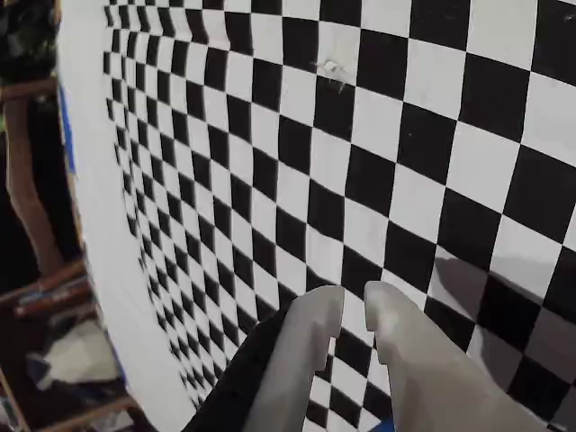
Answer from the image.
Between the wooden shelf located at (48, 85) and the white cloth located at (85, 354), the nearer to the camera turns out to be the wooden shelf.
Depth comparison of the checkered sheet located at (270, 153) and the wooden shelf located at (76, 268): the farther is the wooden shelf.
